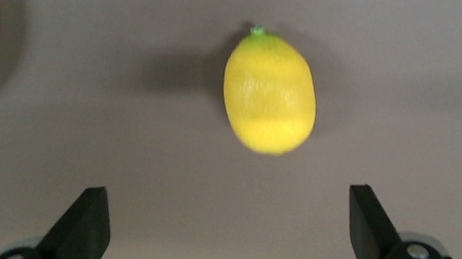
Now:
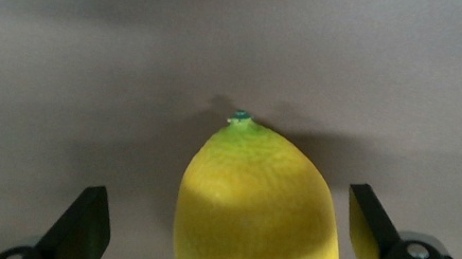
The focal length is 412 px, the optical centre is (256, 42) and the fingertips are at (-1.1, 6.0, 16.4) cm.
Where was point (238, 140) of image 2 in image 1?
[258, 39]
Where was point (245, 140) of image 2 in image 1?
[261, 39]
